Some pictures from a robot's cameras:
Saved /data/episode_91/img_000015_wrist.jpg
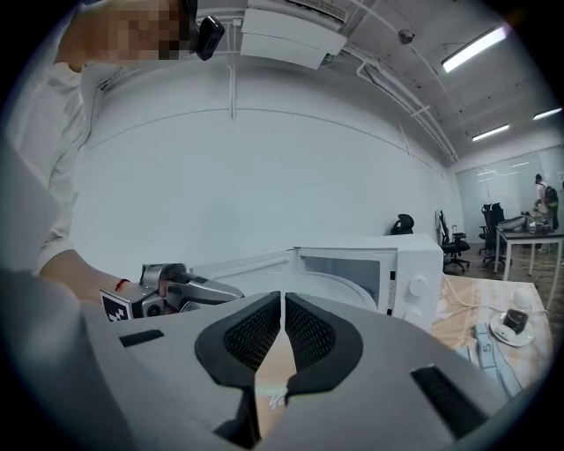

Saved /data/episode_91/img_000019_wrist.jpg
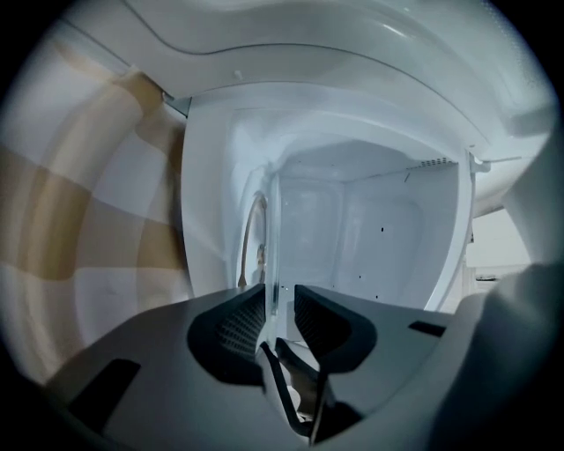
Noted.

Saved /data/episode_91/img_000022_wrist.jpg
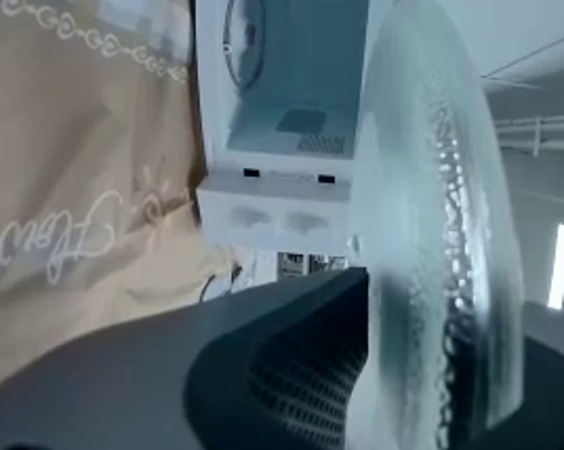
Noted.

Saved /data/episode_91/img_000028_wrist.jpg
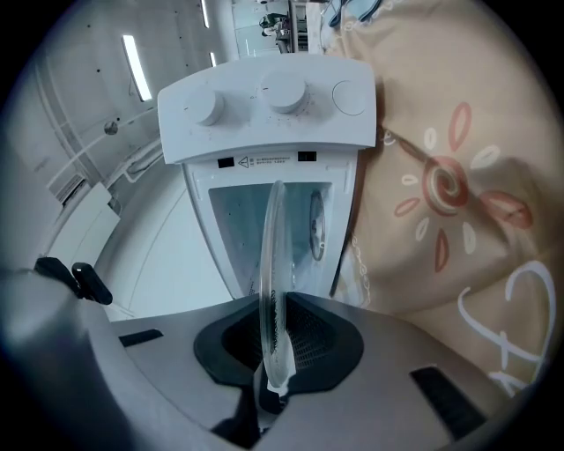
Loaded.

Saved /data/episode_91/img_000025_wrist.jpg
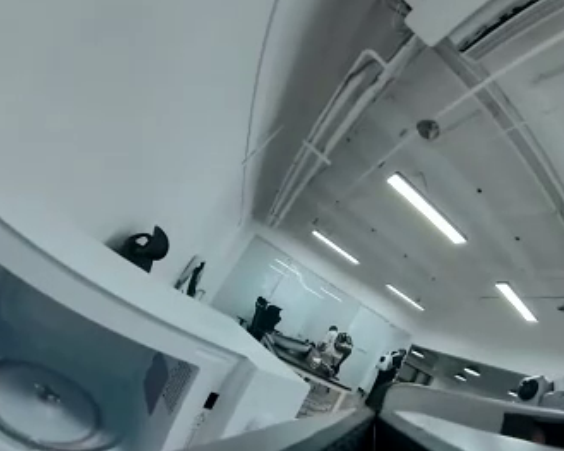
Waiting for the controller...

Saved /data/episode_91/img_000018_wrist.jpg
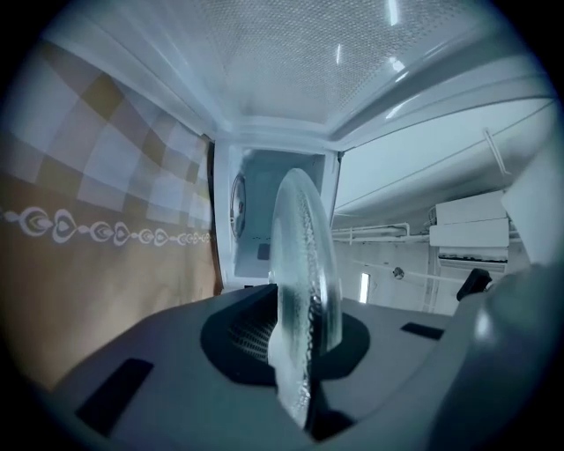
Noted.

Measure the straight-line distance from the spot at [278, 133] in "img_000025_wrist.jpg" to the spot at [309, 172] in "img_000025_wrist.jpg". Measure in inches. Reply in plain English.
The spot at [278, 133] in "img_000025_wrist.jpg" and the spot at [309, 172] in "img_000025_wrist.jpg" are 27.1 inches apart.
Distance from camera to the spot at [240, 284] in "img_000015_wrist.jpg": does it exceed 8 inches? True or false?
true
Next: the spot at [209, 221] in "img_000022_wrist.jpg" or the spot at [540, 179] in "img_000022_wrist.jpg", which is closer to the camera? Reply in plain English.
Comparing how far the spot at [209, 221] in "img_000022_wrist.jpg" and the spot at [540, 179] in "img_000022_wrist.jpg" are from the camera, the nearer is the spot at [209, 221] in "img_000022_wrist.jpg".
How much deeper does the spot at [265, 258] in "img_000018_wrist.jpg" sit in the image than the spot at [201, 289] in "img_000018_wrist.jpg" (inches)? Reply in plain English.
The spot at [265, 258] in "img_000018_wrist.jpg" is more remote from the camera than the spot at [201, 289] in "img_000018_wrist.jpg" by 6.3 inches.
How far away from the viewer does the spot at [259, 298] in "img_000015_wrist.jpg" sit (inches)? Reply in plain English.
The spot at [259, 298] in "img_000015_wrist.jpg" is at a depth of 3.7 inches.
